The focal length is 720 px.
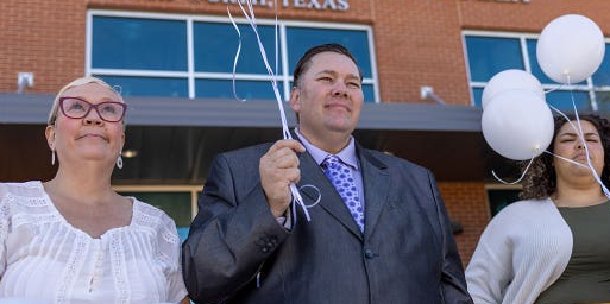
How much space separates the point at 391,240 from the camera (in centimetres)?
265

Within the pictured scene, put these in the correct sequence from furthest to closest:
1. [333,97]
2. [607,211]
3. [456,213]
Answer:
[456,213]
[607,211]
[333,97]

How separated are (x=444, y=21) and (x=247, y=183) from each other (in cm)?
837

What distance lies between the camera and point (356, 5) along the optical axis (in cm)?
1032

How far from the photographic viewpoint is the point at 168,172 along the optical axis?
859cm

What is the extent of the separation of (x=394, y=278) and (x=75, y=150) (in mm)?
1285

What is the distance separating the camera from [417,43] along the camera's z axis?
10.3 m

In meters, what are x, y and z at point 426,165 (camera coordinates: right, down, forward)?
(1.52, 0.17, 9.00)

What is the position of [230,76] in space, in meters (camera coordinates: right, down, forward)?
(-0.99, -1.00, 9.55)

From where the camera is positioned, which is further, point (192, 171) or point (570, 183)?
point (192, 171)

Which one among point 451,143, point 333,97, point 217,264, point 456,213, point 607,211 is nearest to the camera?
point 217,264

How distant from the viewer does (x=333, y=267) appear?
2.52 metres

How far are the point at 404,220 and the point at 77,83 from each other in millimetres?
1387

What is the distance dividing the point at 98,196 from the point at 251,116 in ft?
14.9

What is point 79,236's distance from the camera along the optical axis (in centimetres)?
253

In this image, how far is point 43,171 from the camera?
26.8 feet

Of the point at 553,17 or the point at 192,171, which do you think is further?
the point at 553,17

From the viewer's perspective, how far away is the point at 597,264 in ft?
11.1

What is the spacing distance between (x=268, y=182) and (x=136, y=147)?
5.52m

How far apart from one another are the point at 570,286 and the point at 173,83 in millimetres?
6883

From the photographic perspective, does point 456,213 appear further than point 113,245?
Yes

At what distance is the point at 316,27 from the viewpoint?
10281 millimetres

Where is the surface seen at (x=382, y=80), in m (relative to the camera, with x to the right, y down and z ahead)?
(1.07, -1.00, 9.97)
